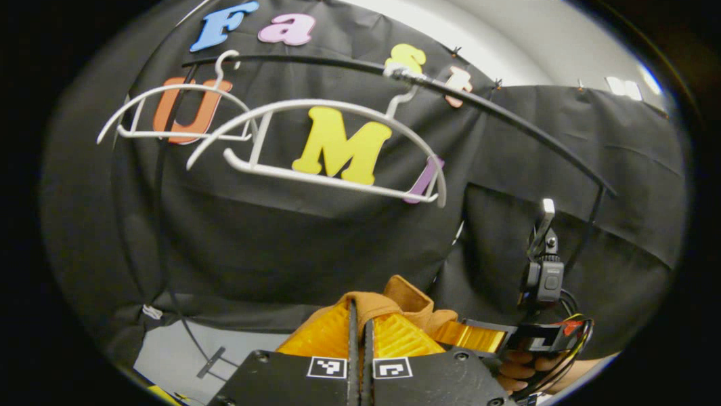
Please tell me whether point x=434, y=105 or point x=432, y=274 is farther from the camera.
Between point x=434, y=105 and point x=432, y=274, the greater distance from the camera belongs to point x=432, y=274.
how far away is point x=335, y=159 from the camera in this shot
In this image, the depth of point x=335, y=159 is roughly 74 cm.
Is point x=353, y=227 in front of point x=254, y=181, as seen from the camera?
Nope
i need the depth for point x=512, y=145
Point x=512, y=145 has a depth from the camera of 80 cm.
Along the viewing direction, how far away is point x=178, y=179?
Seen from the camera, point x=178, y=179 lies at a depth of 55 cm.
